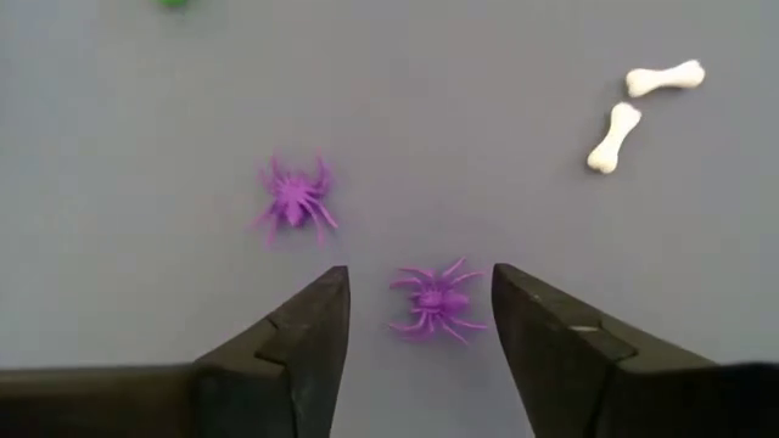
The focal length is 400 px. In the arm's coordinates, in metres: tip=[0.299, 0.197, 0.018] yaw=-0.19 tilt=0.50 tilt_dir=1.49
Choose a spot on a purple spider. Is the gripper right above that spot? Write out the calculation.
Purple spider: pixel (435, 299)
Where the gripper would land: (424, 285)
Gap right in the image ≈ 0.003 m
Gap up in the image ≈ -0.006 m
Image right, in the arm's axes = (cos(yaw), sin(yaw)) = (cos(-0.19), sin(-0.19)) = (0.982, -0.189)
Image up, in the arm's axes = (-sin(yaw), cos(yaw)) = (0.189, 0.982)
Move = gap right * image right + gap up * image up = 0.003 * (0.982, -0.189) + (-0.006) * (0.189, 0.982) = (0.002, -0.006) m
New position = tip + move = (0.299, 0.197) + (0.002, -0.006) = (0.301, 0.191) m
Distance to move = sqrt(0.002^2 + (-0.006)^2) = 0.006 m
Lined up (within 0.02 m)? 0.006 < 0.02, so yes
